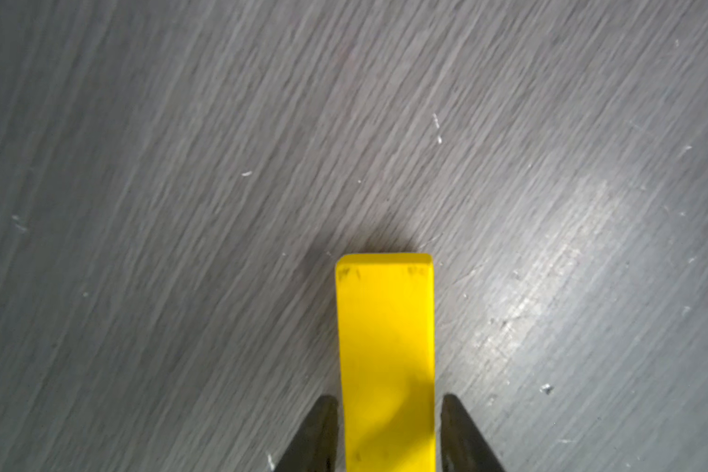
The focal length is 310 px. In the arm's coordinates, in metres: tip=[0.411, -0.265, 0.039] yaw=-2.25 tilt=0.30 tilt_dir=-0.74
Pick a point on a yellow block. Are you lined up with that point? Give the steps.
Yellow block: pixel (372, 409)
Going straight down, the gripper lands at: (381, 415)
Gap right in the image: about -0.003 m
Gap up in the image: about 0.005 m
Image right, in the arm's axes = (cos(yaw), sin(yaw)) = (cos(-2.25), sin(-2.25)) = (-0.628, -0.778)
Image up, in the arm's axes = (-sin(yaw), cos(yaw)) = (0.778, -0.628)
Move = gap right * image right + gap up * image up = -0.003 * (-0.628, -0.778) + 0.005 * (0.778, -0.628) = (0.006, -0.001) m
Goal = tip + move = (0.411, -0.265) + (0.006, -0.001) = (0.417, -0.266) m
Distance to move = sqrt(0.006^2 + (-0.001)^2) = 0.006 m
Lined up (within 0.02 m)? 0.006 < 0.02, so yes
